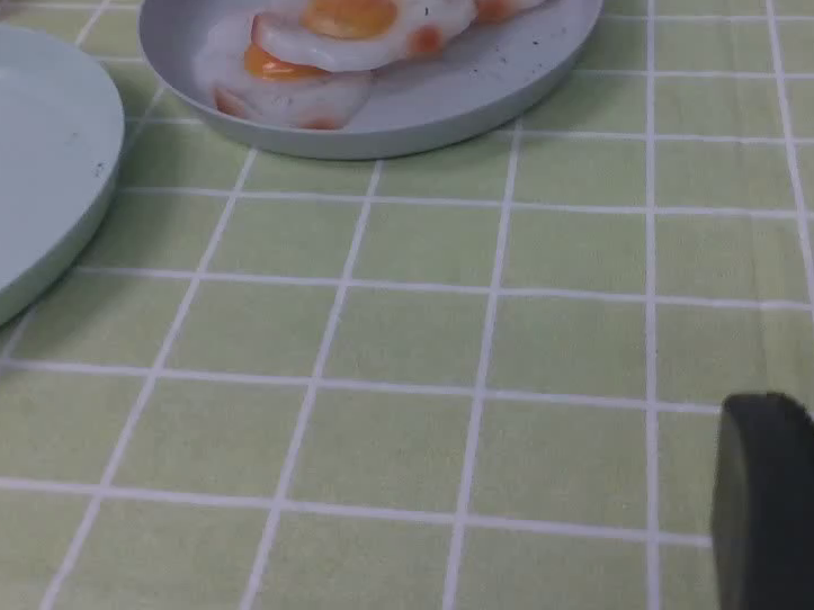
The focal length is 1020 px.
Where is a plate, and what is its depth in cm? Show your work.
Pixel: (445, 99)
Endpoints: (140, 22), (595, 22)
Span in the image = 595 − 140 = 455 px
Physical span ≈ 18.1 cm
Depth = focal length × physical span / span in the image = 1020 × 18.1 / 455 = 40.6 cm
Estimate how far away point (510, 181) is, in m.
0.35
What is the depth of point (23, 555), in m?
0.26
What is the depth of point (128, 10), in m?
0.45
